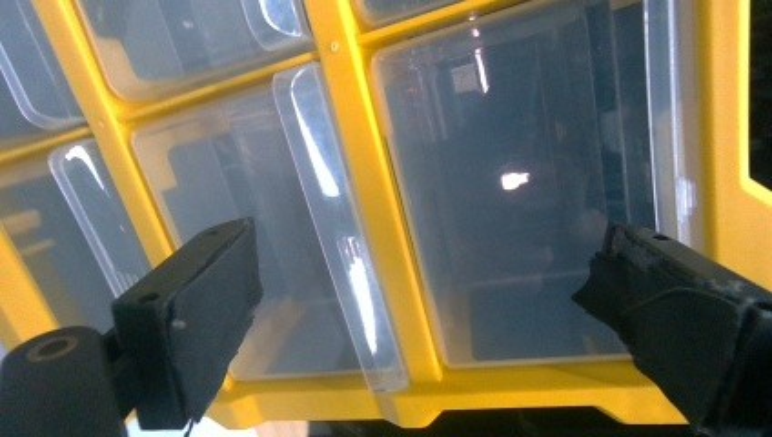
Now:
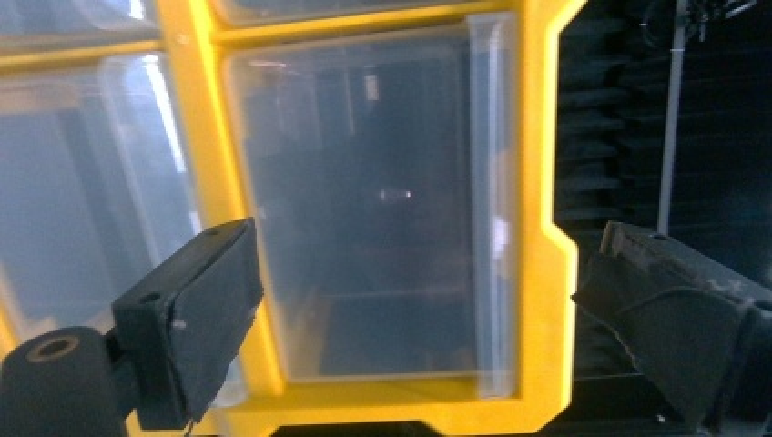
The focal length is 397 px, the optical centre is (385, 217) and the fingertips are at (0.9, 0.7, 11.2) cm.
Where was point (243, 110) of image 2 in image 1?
[391, 105]
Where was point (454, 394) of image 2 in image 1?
[628, 378]
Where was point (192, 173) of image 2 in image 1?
[348, 170]
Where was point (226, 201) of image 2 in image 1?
[381, 193]
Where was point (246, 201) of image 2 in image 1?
[398, 191]
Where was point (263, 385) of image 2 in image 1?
[423, 371]
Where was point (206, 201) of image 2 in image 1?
[362, 195]
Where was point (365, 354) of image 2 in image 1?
[522, 337]
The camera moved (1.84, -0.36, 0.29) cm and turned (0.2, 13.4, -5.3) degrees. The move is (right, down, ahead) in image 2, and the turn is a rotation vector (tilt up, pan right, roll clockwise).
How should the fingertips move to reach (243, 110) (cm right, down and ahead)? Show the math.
Match in image 1: (391, 105)
Lens distortion: small
Without the rotation = (391, 105) rotated by (-0.2, -13.4, 5.3) degrees = (308, 101)
Shift in x = 308 - 243 = 65 px
Pixels from centre = 308 - 385 = -77 px
Depth = (focal length · move right - pixels from centre · move ahead) / shift = (397 · 1.84 - (-77) · 0.29) / 65 = (730.48 - (-22.33)) / 65 = 752.81 / 65 = 11.6 cm
Right of the camera = (x - centre x) · depth / focal length = (243 - 385) · 11.6 / 397 = -4.1 cm
Down from the camera = (y - centre y) · depth / focal length = (110 - 217) · 11.6 / 397 = -3.1 cm
From the fingertips = (right, down, depth) - fingertips = (-4.1, -3.1, 11.6) - (0.9, 0.7, 11.2) = (-5.0, -3.8, 0.4) cm
Between the fingers? no
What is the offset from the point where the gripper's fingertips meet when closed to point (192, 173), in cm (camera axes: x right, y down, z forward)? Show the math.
Match in image 1: (348, 170)
Lens distortion: small
Without the rotation = (348, 170) rotated by (-0.2, -13.4, 5.3) degrees = (255, 161)
Shift in x = 255 - 192 = 63 px
Pixels from centre = 255 - 385 = -130 px
Depth = (focal length · move right - pixels from centre · move ahead) / shift = (397 · 1.84 - (-130) · 0.29) / 63 = (730.48 - (-37.7)) / 63 = 768.18 / 63 = 12.2 cm
Right of the camera = (x - centre x) · depth / focal length = (192 - 385) · 12.2 / 397 = -5.9 cm
Down from the camera = (y - centre y) · depth / focal length = (173 - 217) · 12.2 / 397 = -1.4 cm
From the fingertips = (right, down, depth) - fingertips = (-5.9, -1.4, 12.2) - (0.9, 0.7, 11.2) = (-6.8, -2.1, 1.0) cm
Between the fingers? no
